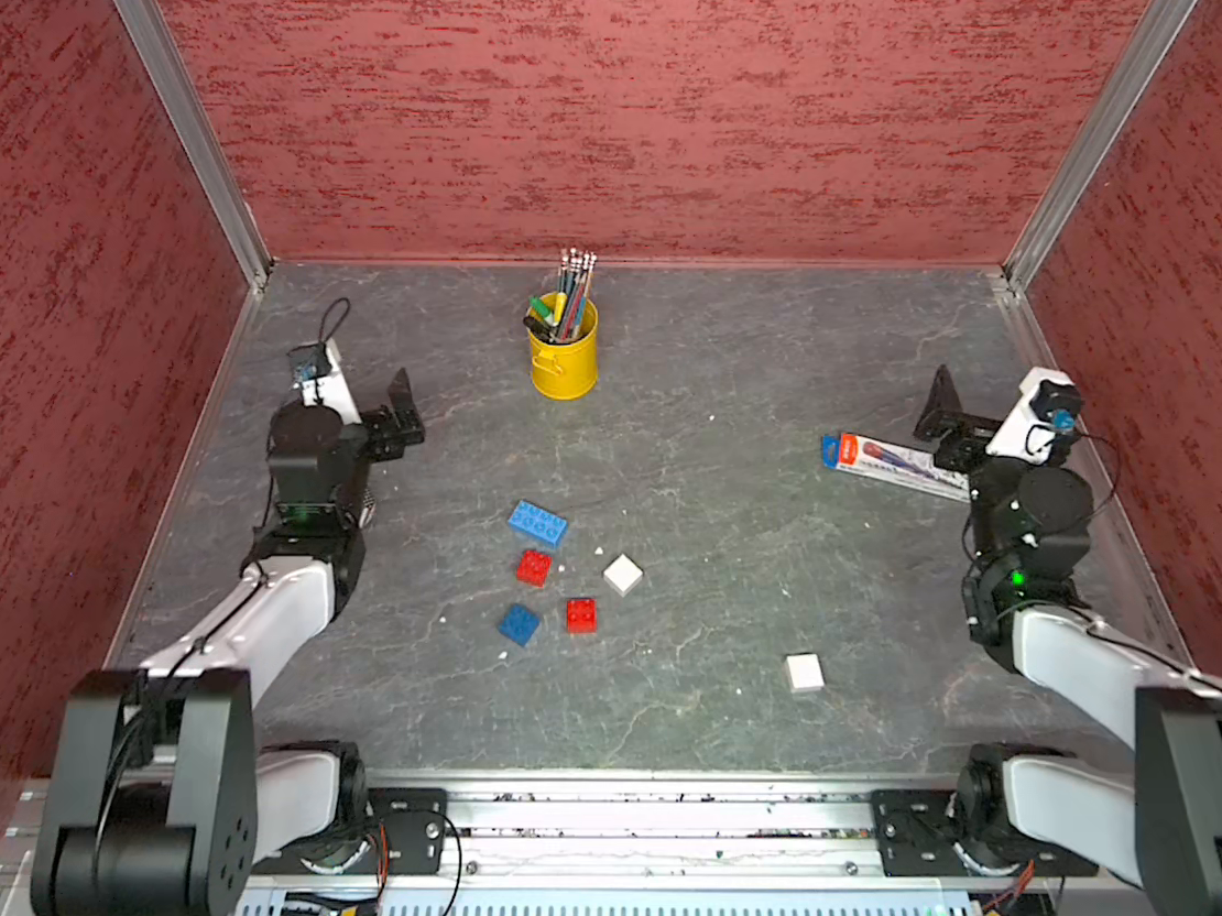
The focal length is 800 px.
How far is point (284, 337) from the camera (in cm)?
115.4
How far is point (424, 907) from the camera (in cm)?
71.9
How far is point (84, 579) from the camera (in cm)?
85.8
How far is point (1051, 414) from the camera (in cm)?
69.2
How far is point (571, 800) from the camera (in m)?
0.79
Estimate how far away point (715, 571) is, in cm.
92.8
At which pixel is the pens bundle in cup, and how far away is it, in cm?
(557, 318), 101.8 cm
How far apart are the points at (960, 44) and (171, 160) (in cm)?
101.2
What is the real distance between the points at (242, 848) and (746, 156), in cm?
93.5
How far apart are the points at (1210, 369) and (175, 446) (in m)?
1.25
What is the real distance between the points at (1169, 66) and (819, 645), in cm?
80.3
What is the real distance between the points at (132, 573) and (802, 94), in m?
1.02
